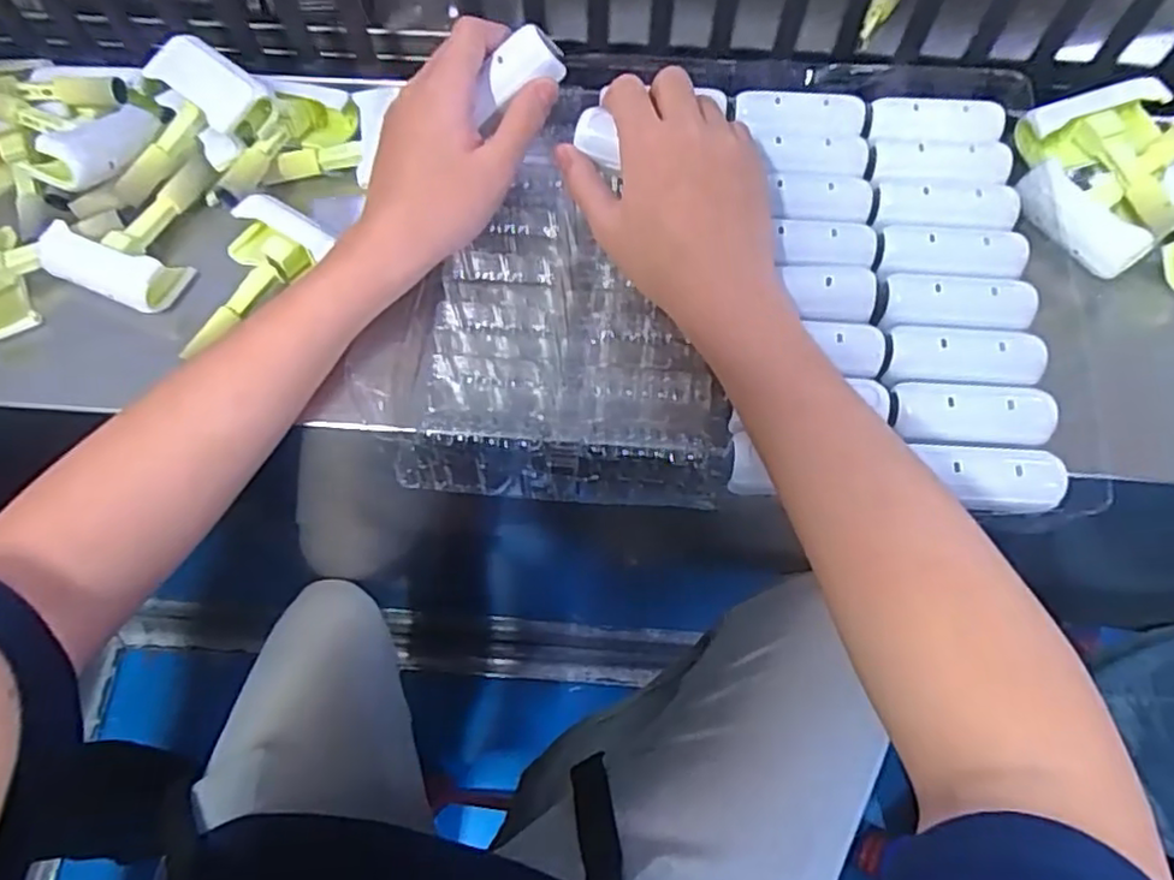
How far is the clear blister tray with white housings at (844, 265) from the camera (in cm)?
42.3
